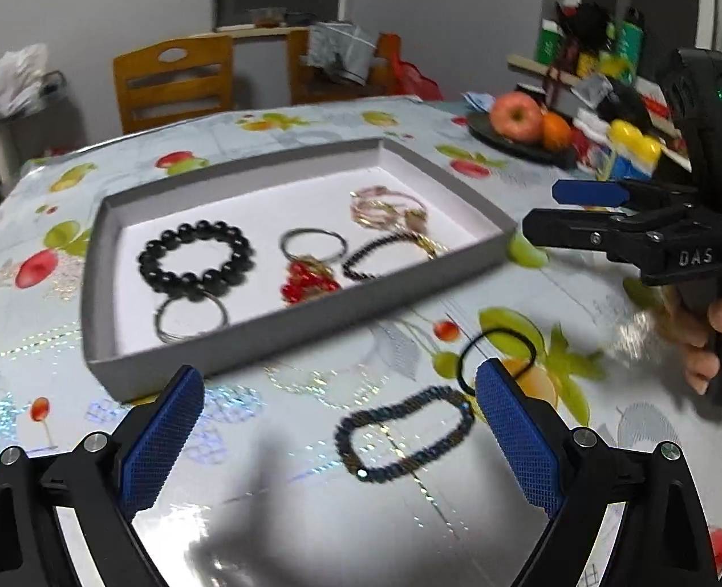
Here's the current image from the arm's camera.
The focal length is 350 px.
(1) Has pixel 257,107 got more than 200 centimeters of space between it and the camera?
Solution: No.
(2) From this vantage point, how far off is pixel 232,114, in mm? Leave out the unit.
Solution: 514
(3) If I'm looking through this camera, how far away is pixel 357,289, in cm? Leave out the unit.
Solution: 18.5
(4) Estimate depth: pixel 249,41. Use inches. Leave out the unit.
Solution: 38.6
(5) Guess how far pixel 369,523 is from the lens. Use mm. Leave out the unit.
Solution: 128
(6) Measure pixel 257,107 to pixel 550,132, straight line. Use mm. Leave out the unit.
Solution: 1099
